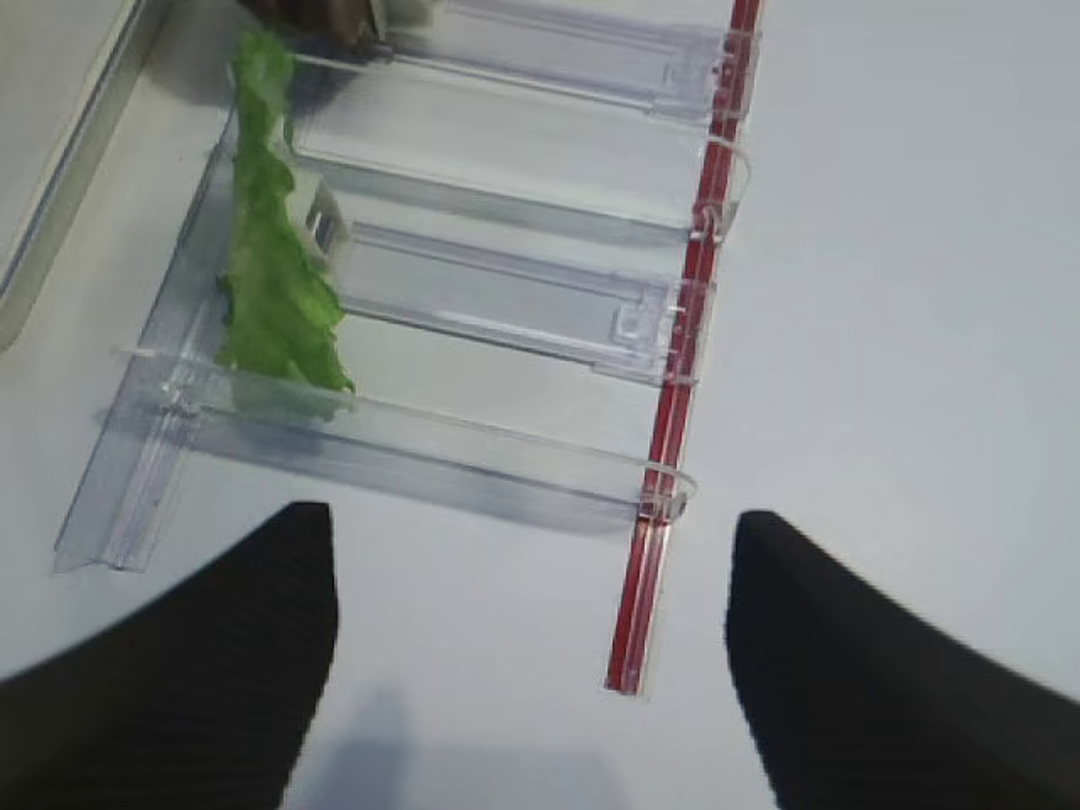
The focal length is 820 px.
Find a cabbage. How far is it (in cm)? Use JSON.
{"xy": [269, 253], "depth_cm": 21.9}
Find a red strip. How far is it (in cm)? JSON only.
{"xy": [665, 441], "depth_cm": 28.4}
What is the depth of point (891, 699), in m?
0.073
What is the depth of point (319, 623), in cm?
11.3
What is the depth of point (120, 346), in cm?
29.1
